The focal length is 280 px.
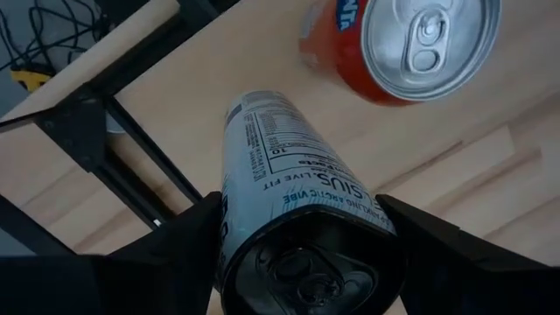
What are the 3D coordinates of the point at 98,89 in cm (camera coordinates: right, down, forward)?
(-15.2, -5.8, 23.2)

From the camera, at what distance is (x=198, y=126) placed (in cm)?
23.0

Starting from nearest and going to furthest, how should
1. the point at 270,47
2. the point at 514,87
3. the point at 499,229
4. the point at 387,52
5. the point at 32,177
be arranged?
1. the point at 387,52
2. the point at 270,47
3. the point at 514,87
4. the point at 32,177
5. the point at 499,229

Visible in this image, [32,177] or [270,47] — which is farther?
[32,177]

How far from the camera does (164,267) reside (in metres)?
0.05

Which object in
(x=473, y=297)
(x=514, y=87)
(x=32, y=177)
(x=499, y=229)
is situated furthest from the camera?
(x=499, y=229)

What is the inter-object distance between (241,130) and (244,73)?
0.10 meters

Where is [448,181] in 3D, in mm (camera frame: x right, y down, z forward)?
(194, 25, 328)

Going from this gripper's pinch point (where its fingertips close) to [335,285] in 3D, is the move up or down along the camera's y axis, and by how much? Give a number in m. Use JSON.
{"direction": "down", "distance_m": 0.019}

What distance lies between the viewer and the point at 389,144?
253 mm

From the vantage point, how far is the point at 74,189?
0.936 feet

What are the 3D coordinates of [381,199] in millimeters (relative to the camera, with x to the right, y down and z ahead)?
(36, 14, 101)

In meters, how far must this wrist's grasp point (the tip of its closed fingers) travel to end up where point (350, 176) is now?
0.02

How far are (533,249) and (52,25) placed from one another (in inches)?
54.02

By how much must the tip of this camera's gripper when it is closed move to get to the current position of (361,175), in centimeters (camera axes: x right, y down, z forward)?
(6.4, -0.5, 15.2)

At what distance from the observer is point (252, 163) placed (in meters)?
0.10

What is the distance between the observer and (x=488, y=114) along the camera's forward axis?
251mm

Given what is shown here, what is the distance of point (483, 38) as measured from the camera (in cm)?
10.7

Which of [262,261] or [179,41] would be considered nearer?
[262,261]

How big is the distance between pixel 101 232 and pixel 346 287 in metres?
0.32

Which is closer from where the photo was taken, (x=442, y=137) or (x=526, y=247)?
(x=442, y=137)

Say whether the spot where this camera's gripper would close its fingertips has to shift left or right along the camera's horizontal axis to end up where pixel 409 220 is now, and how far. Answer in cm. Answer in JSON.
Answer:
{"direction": "right", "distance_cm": 2.8}

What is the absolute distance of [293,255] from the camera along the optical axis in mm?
79

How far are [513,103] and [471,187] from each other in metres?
0.12

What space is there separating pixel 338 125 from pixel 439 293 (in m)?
0.18

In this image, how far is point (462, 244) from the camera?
0.222 ft

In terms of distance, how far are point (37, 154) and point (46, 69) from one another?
1.00m
